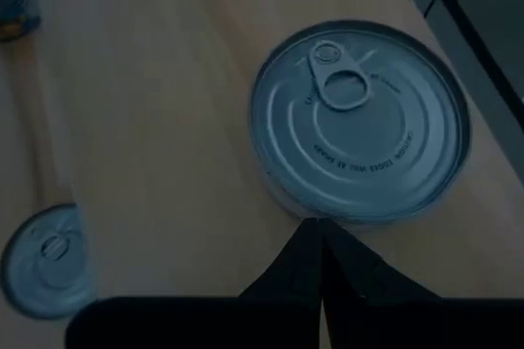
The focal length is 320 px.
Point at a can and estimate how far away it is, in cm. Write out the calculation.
Location: (360, 118)
Edges: (249, 122), (469, 122)
Size in pixels = 469 − 249 = 220 px
True size ≈ 8.7 cm
Depth = focal length × true size / size in pixels = 320 × 8.7 / 220 = 12.7 cm
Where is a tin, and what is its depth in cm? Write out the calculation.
Location: (47, 286)
Edges: (34, 215), (54, 317)
Size in pixels = √((54 − 34)² + (317 − 215)²) = 104 px
True size ≈ 7.9 cm
Depth = focal length × true size / size in pixels = 320 × 7.9 / 104 = 24.3 cm
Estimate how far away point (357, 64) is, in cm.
12.9
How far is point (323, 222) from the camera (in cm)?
10.1
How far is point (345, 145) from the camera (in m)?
0.122
